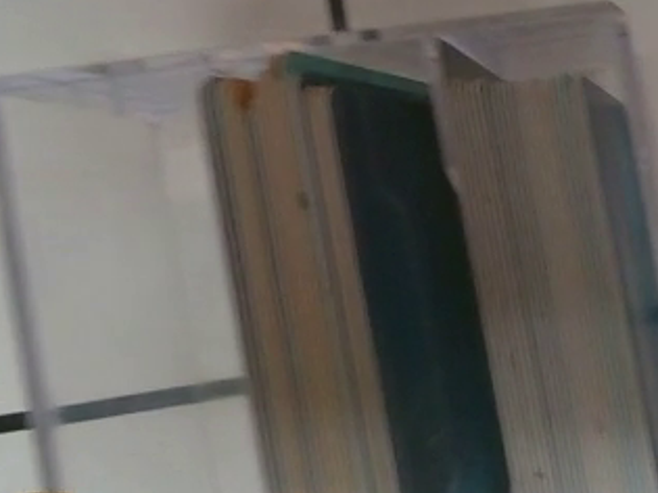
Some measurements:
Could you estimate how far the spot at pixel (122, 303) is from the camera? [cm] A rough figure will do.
18
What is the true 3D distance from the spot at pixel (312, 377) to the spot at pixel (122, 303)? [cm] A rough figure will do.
8
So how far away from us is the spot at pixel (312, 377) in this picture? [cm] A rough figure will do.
12
